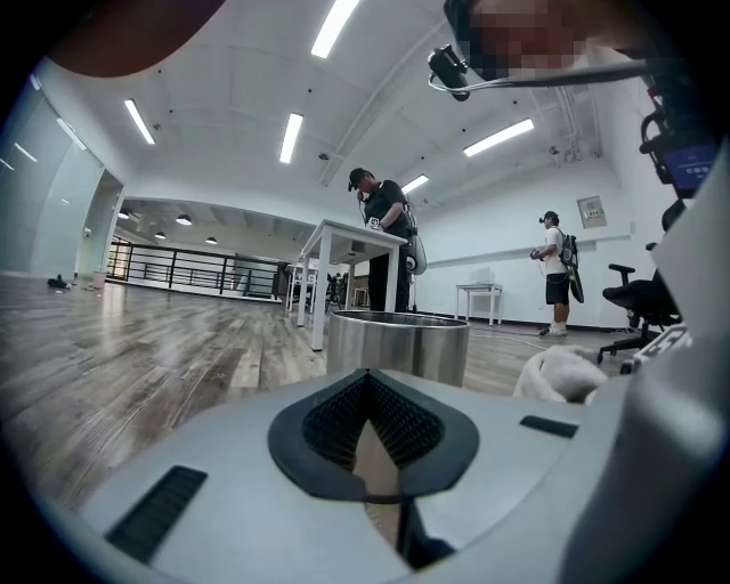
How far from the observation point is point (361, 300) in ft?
21.854

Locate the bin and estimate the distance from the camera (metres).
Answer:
(399, 342), 0.189 metres

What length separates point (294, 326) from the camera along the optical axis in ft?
5.078

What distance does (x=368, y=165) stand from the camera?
3.610 m

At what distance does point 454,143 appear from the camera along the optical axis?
2532 millimetres

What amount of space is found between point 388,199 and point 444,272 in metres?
3.515

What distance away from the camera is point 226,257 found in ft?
10.843

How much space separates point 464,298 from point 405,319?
4045 millimetres

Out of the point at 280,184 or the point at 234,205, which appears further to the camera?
the point at 280,184

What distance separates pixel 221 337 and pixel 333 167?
427.6 cm

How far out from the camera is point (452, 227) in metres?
4.053

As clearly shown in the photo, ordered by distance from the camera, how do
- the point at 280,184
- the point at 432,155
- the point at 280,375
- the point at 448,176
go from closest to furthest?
the point at 280,375
the point at 432,155
the point at 448,176
the point at 280,184

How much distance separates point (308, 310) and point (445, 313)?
3.345 metres

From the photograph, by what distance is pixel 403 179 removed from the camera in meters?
3.895

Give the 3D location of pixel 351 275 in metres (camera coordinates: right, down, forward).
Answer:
(-0.144, -0.148, 1.830)

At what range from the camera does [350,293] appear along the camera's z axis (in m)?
1.827

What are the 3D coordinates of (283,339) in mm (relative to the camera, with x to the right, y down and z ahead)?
(-554, 340, 1079)

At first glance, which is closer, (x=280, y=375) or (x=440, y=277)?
(x=280, y=375)
